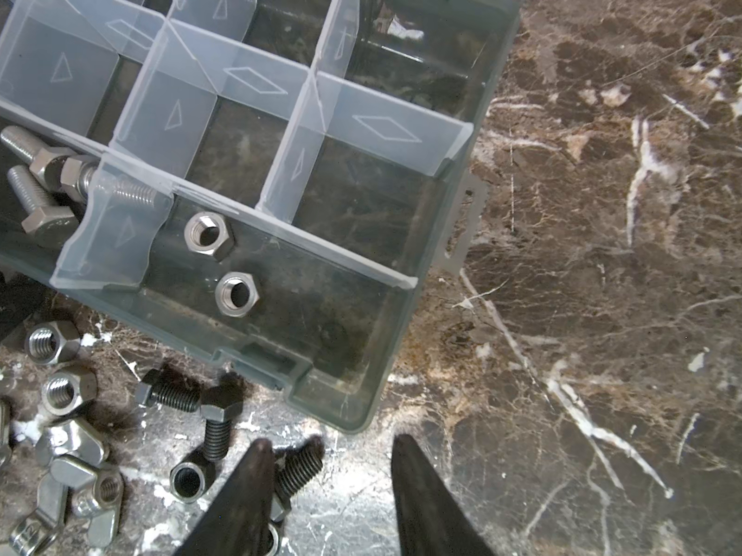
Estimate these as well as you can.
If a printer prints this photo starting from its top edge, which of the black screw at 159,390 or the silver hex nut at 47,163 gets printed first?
the silver hex nut
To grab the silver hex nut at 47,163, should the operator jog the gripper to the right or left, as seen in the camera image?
left
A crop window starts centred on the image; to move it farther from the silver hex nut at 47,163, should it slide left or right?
right
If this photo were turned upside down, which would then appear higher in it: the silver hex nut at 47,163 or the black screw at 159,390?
the black screw
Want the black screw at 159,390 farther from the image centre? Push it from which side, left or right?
right
